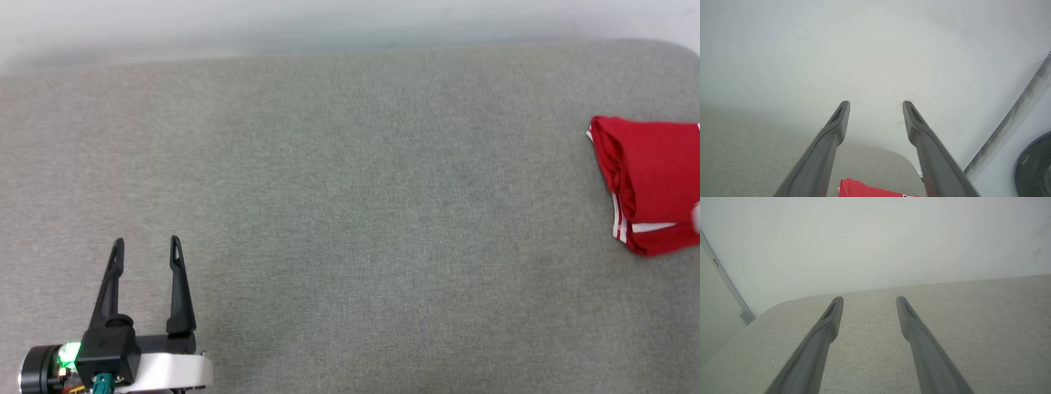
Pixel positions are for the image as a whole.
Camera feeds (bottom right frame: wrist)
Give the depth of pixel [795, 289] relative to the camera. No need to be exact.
664 mm

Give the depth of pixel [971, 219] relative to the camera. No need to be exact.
499 mm

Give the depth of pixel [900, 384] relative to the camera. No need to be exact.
177 mm

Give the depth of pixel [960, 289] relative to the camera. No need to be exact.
374 mm

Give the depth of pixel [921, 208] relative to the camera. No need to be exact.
485 mm

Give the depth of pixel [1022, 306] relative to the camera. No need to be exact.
272 mm

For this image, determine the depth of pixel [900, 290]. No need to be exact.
415 mm

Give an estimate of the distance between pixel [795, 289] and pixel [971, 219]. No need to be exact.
833 mm

